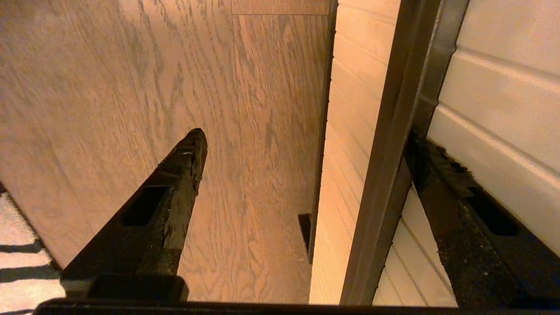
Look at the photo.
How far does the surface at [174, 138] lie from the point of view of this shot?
around 0.397 m

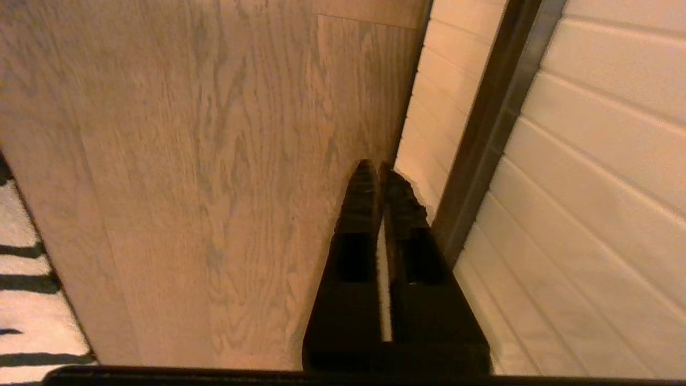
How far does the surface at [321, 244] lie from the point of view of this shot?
around 0.546 m

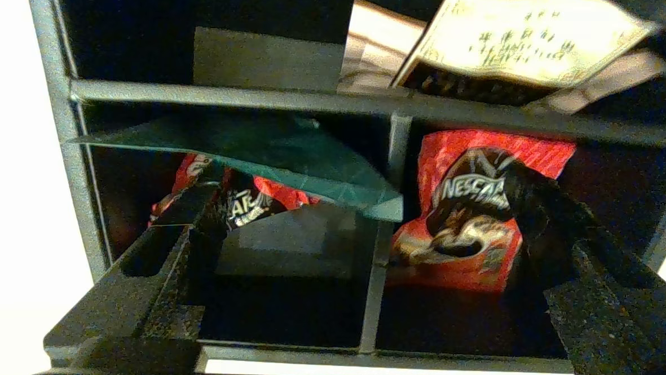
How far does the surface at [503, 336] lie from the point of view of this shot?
around 0.169 m

